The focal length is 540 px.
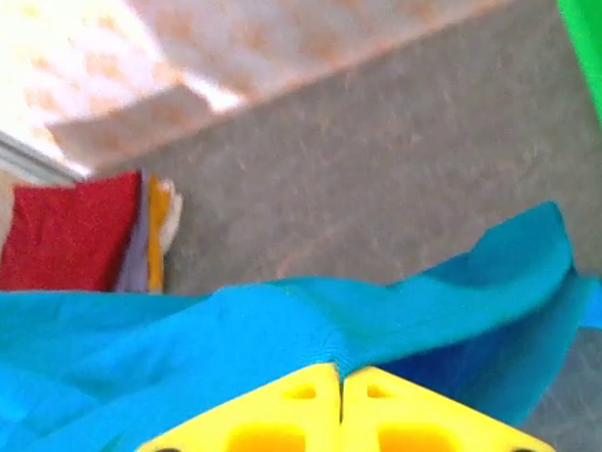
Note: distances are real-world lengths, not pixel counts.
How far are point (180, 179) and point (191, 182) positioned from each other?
0.093 feet

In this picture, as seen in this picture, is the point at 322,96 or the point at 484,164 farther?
the point at 322,96

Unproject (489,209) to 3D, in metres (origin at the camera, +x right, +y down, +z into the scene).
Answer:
(0.185, -0.016, 0.512)

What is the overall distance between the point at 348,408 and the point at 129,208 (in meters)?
0.672

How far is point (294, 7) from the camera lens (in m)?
0.652

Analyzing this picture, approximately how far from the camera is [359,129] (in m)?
0.653

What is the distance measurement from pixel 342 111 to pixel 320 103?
44 millimetres

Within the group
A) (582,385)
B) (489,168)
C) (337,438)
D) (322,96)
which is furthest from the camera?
(322,96)

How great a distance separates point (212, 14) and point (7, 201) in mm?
517

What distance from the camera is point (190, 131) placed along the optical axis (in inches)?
33.84

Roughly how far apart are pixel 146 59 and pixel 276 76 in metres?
0.181

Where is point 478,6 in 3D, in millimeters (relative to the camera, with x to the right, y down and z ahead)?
(215, -266, 617)

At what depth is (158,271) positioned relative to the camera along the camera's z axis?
2.405 ft

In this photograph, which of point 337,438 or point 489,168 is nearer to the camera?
point 337,438

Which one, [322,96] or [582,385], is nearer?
[582,385]

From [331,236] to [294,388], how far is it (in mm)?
532

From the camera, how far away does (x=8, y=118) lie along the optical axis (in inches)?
34.90

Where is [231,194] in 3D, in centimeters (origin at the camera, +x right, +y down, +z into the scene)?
(-9.3, -4.4, 74.1)

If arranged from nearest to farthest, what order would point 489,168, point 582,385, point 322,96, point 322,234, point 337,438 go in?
1. point 337,438
2. point 582,385
3. point 489,168
4. point 322,234
5. point 322,96

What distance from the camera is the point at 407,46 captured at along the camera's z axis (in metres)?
0.663

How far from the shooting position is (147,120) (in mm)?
869

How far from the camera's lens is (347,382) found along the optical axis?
0.083 meters

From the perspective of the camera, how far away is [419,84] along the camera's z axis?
62.6 cm
